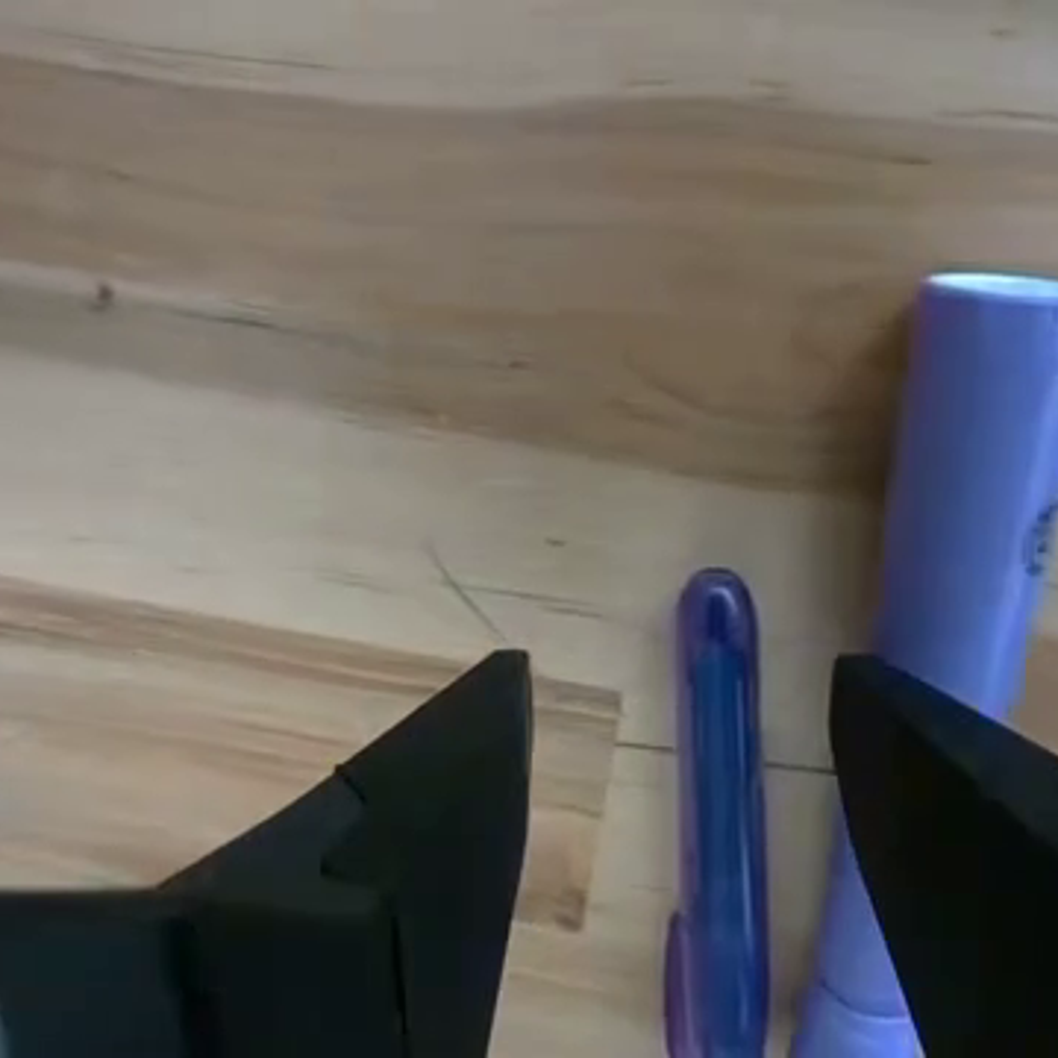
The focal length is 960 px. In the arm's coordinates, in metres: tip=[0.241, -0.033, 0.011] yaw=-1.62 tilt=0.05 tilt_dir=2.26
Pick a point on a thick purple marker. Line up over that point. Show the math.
Thick purple marker: pixel (1009, 327)
Where the gripper would land: (693, 667)
Error right in the image ≈ 0.028 m
Error up in the image ≈ 0.043 m
Image right, in the arm's axes = (cos(yaw), sin(yaw)) = (cos(-1.62), sin(-1.62)) = (-0.049, -0.999)
Image up, in the arm's axes = (-sin(yaw), cos(yaw)) = (0.999, -0.049)
Move = error right × image right + error up × image up = 0.028 × (-0.049, -0.999) + 0.043 × (0.999, -0.049) = (0.042, -0.030) m
New position = tip + move = (0.241, -0.033) + (0.042, -0.030) = (0.283, -0.063) m
Length of the move = √(0.042² + (-0.030)²) = 0.052 m
Lined up before moving (within 0.02 m)? 0.052 ≥ 0.02, so no
